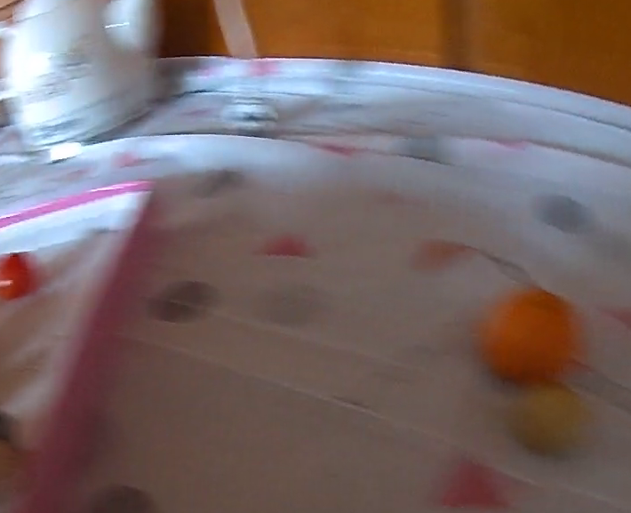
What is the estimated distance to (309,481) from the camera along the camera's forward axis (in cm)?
18.0

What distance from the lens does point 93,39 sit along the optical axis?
17.32 inches

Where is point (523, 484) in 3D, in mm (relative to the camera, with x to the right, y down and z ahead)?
(73, 77, 169)

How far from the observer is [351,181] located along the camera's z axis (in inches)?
13.18

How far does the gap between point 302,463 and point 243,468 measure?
0.022m

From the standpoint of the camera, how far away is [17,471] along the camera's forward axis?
0.178 m

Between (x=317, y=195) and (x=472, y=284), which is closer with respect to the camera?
(x=472, y=284)

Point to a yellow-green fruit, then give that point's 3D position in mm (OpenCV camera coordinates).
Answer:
(549,420), at (82, 55, 173)

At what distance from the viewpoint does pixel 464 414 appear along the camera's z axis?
0.196 metres

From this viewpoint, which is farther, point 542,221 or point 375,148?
point 375,148

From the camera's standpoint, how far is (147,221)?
11.93 inches

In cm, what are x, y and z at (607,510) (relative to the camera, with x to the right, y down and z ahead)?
(10.2, 8.4, 15.5)

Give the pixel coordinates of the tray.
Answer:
(74, 382)

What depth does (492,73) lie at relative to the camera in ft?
1.393

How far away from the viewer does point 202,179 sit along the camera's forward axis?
369 millimetres

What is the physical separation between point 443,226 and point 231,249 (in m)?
0.115

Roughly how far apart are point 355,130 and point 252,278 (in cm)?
17.7

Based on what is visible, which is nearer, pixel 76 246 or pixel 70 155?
pixel 76 246

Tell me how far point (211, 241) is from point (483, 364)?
166 mm
